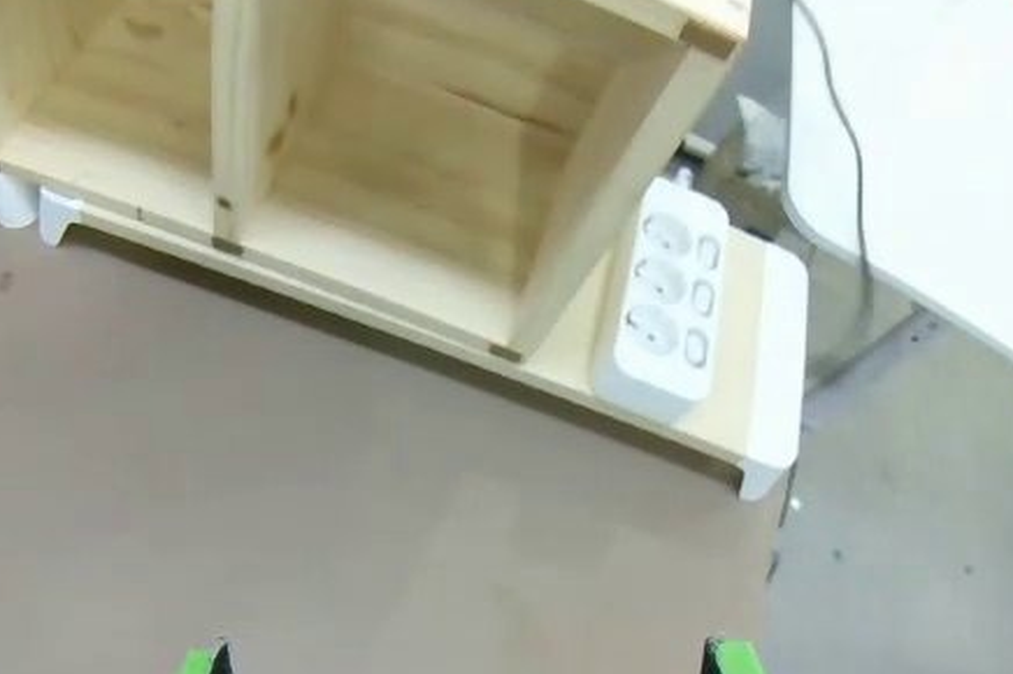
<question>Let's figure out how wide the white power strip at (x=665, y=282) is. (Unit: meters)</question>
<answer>0.078 meters</answer>
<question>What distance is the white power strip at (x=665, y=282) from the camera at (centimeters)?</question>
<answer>54.6 centimeters</answer>
